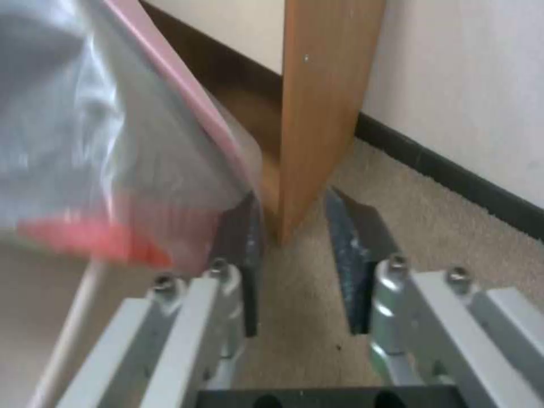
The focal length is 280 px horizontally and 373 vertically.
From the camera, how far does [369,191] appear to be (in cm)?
62.6

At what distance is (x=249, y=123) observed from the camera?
0.628 metres

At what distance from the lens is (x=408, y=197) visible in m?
0.618

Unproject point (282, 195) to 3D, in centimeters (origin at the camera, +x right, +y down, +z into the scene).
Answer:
(1.8, -0.9, 46.5)

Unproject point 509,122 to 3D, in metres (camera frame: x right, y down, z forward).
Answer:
(0.434, -0.110, 0.493)

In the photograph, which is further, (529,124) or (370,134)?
(370,134)

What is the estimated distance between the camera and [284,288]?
515 millimetres

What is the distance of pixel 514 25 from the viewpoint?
0.431 meters

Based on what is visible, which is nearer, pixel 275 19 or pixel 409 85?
pixel 275 19

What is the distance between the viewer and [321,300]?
19.96 inches

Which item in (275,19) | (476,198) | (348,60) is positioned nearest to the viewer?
(275,19)

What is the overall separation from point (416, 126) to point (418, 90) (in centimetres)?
6.4

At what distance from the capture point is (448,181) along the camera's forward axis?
0.617 meters

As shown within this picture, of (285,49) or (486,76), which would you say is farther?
(486,76)

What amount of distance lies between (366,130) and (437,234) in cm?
24.4

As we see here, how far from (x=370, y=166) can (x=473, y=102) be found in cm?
21.9

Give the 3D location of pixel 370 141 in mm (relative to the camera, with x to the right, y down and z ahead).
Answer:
(249, -117, 693)

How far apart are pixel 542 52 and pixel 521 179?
185 millimetres

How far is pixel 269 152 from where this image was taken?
1.941 ft

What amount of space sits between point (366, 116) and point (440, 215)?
238mm

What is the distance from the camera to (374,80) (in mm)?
618

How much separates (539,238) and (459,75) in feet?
1.029

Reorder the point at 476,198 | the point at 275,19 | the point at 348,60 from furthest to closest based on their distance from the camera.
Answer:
the point at 476,198
the point at 348,60
the point at 275,19
